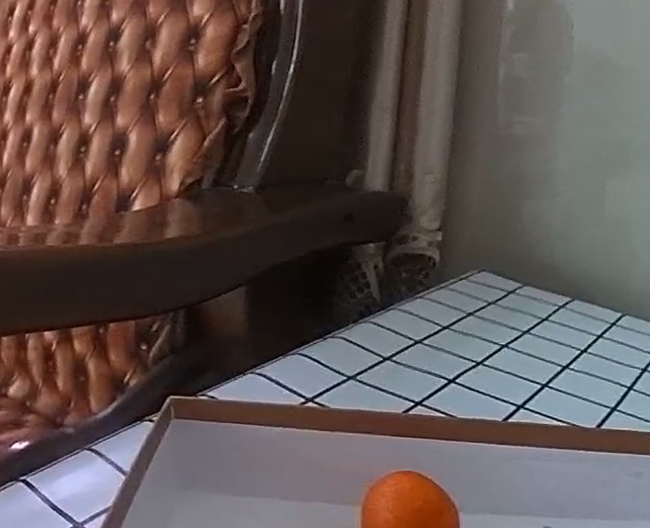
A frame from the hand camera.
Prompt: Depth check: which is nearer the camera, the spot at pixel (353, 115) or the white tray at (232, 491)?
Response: the white tray at (232, 491)

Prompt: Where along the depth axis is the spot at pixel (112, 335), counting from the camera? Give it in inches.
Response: 25 in

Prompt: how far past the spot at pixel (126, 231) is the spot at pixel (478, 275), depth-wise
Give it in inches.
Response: 8 in

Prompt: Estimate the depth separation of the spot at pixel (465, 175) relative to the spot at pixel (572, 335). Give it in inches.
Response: 7 in

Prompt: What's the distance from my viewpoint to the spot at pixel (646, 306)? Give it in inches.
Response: 24 in

